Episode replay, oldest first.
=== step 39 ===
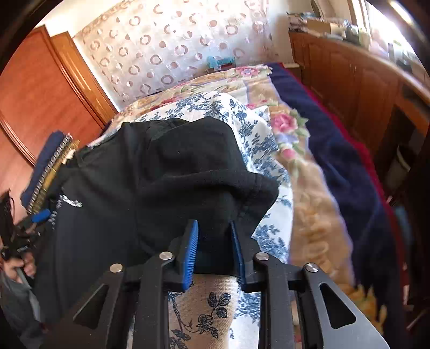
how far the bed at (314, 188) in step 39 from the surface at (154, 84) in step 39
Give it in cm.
Approx. 212.0 cm.
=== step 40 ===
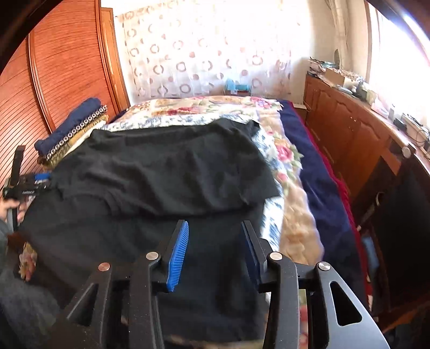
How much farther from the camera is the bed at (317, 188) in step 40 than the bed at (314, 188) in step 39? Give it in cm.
24.1 cm.
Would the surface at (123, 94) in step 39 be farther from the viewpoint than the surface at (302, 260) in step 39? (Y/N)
Y.
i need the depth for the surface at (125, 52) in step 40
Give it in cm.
Approx. 149.8 cm.
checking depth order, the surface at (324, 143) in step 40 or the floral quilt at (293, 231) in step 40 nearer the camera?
The floral quilt at (293, 231) in step 40.
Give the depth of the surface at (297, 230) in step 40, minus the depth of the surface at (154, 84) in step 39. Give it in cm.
-127.2 cm.
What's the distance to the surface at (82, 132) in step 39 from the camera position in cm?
Approx. 94.7 cm.
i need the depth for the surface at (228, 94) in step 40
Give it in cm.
Approx. 185.3 cm.
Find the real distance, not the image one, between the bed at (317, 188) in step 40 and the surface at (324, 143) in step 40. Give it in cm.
Approx. 106.9 cm.
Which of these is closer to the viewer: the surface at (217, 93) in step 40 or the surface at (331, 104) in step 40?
The surface at (331, 104) in step 40.
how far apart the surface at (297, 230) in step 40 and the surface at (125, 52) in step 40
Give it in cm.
Approx. 261.1 cm.
